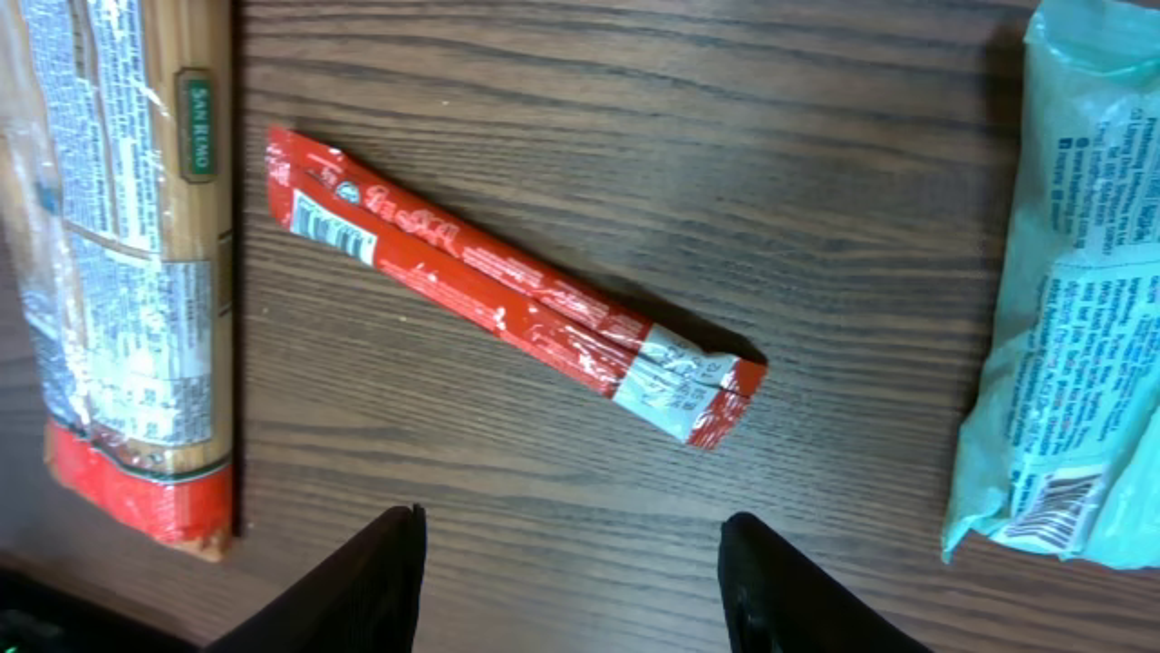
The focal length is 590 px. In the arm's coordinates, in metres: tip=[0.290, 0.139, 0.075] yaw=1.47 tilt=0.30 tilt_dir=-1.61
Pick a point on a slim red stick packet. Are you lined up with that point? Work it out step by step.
Slim red stick packet: pixel (682, 387)
Where the gripper would land: (657, 340)
Error right in the image ≈ 0.008 m
Error up in the image ≈ -0.014 m
Image right, in the arm's axes = (cos(yaw), sin(yaw)) = (cos(1.47), sin(1.47)) = (0.101, 0.995)
Image up, in the arm's axes = (-sin(yaw), cos(yaw)) = (-0.995, 0.101)
Move = error right * image right + error up * image up = 0.008 * (0.101, 0.995) + (-0.014) * (-0.995, 0.101) = (0.015, 0.007) m
New position = tip + move = (0.290, 0.139) + (0.015, 0.007) = (0.305, 0.146) m
Length of the move = sqrt(0.015^2 + 0.007^2) = 0.017 m
Lined up (within 0.02 m)? 0.017 < 0.02, so yes
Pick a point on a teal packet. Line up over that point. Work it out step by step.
Teal packet: pixel (1057, 465)
Where the gripper would land: (657, 340)
Error right in the image ≈ 0.090 m
Error up in the image ≈ -0.008 m
Image right, in the arm's axes = (cos(yaw), sin(yaw)) = (cos(1.47), sin(1.47)) = (0.101, 0.995)
Image up, in the arm's axes = (-sin(yaw), cos(yaw)) = (-0.995, 0.101)
Move = error right * image right + error up * image up = 0.090 * (0.101, 0.995) + (-0.008) * (-0.995, 0.101) = (0.017, 0.089) m
New position = tip + move = (0.290, 0.139) + (0.017, 0.089) = (0.307, 0.228) m
Length of the move = sqrt(0.017^2 + 0.089^2) = 0.091 m
Lined up already (within 0.02 m)? 0.091 >= 0.02, so no
